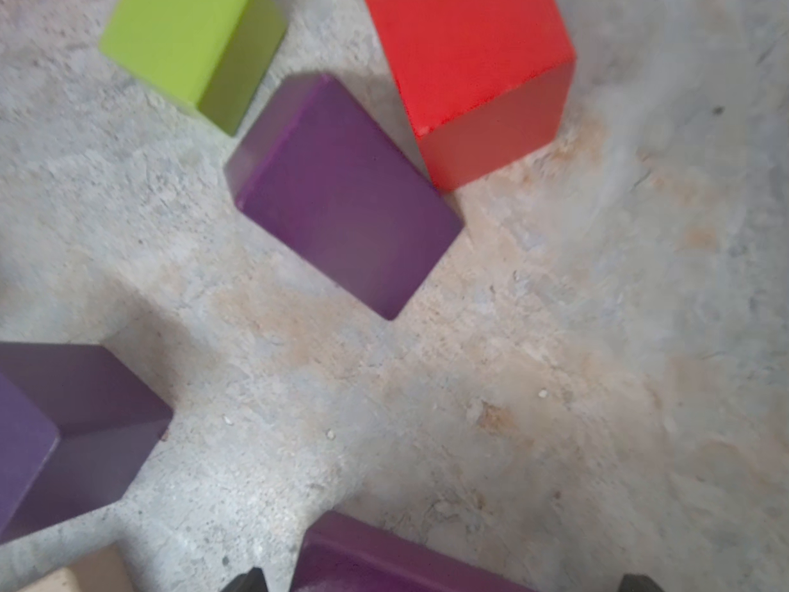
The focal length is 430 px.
Query: After a horizontal flip of this photo, the purple cube at pixel (38, 427) would be on which side of the gripper: left or right?
Options: left | right
Result: right
Query: If this photo were turned upside down, which would then appear higher in it: the purple cube at pixel (38, 427) or the purple brick at pixel (325, 182)?
Options: the purple brick | the purple cube
Result: the purple cube
Query: Of the purple brick at pixel (325, 182) and the purple cube at pixel (38, 427), how many sit further right in the photo than the purple cube at pixel (38, 427): none or one?
Options: one | none
Result: one
Query: In a top-to-bottom list of what's in the photo, would the purple brick at pixel (325, 182) be placed ahead of the purple cube at pixel (38, 427)?
Options: yes | no
Result: yes
